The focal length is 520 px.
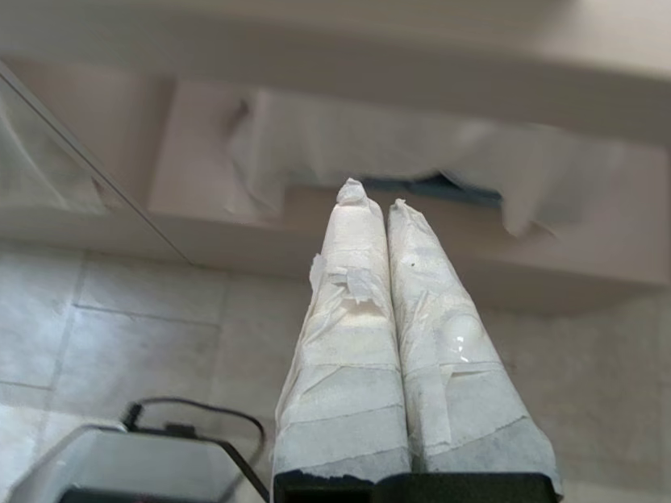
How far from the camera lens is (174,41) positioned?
370 mm

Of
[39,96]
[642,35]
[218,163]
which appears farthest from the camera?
[218,163]

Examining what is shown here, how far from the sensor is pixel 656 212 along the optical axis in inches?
32.38

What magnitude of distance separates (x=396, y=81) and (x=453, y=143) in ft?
0.952

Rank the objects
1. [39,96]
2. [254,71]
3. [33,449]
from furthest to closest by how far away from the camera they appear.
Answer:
[33,449]
[39,96]
[254,71]

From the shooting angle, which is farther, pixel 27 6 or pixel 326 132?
pixel 326 132

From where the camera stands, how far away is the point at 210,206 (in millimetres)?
811

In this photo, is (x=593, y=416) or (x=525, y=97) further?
(x=593, y=416)

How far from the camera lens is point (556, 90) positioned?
1.183ft

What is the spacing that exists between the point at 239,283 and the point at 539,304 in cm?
64.5

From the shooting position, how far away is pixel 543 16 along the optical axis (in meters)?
0.325

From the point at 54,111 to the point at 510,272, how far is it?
67.9 cm

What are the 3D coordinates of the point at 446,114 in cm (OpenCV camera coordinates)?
(8.7, -10.8, 41.4)

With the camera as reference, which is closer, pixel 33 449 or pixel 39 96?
pixel 39 96

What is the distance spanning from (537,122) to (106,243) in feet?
3.020

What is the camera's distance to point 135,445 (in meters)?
0.875

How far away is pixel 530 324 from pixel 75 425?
102.2 cm

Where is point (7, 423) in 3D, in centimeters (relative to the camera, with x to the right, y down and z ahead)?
(-70.4, 37.0, 111.8)

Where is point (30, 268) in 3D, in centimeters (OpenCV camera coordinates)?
(-69.1, 3.7, 118.4)

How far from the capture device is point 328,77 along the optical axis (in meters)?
0.387

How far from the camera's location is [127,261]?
3.905ft

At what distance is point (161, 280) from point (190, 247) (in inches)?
9.13

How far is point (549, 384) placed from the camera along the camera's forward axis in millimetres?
1163
